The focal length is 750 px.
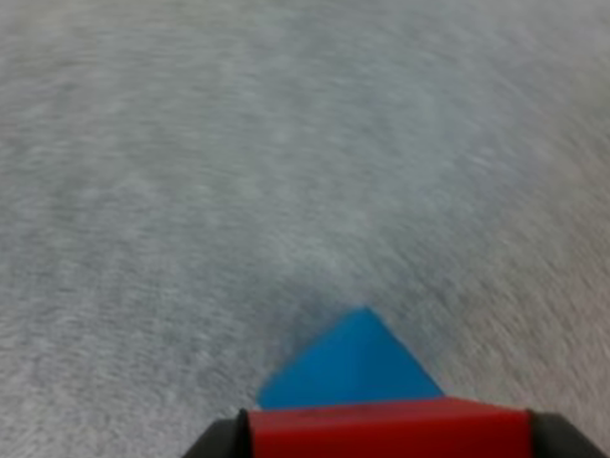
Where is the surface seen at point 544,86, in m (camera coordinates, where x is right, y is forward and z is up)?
(0.081, 0.254, 0.048)

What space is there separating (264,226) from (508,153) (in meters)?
0.09

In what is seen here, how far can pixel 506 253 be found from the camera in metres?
0.25

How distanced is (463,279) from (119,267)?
0.362 feet

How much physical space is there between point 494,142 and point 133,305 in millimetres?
129

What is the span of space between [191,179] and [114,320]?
0.05 meters

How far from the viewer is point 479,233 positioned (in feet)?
0.81

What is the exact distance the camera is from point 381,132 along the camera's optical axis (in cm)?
25.0

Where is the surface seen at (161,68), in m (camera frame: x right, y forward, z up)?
(-0.046, 0.249, 0.051)

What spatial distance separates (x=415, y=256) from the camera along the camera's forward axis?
9.69 inches

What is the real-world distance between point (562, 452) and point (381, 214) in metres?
0.15

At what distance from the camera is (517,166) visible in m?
0.25

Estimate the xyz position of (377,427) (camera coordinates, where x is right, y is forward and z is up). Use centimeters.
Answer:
(1.0, 10.0, -2.7)

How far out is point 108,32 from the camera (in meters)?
0.25

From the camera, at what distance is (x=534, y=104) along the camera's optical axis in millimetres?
253

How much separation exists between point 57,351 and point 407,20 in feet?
0.51

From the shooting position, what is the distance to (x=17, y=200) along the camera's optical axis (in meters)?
0.24

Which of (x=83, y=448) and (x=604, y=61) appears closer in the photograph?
(x=83, y=448)

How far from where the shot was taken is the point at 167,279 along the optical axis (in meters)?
0.24
